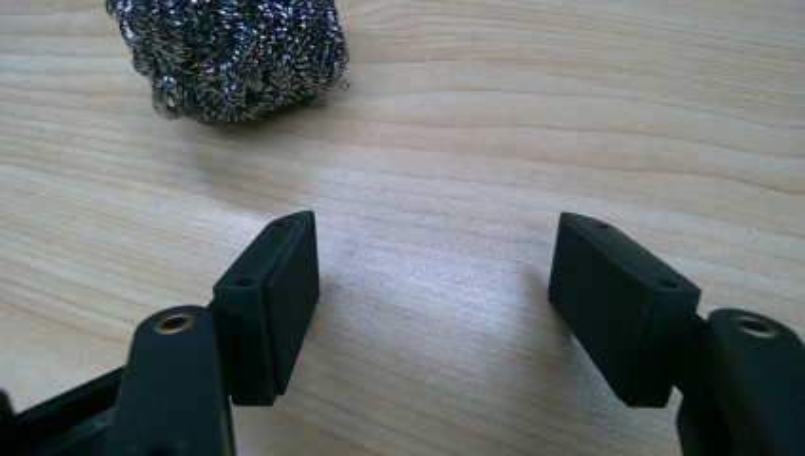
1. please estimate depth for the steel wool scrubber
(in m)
Depth: 0.100 m.
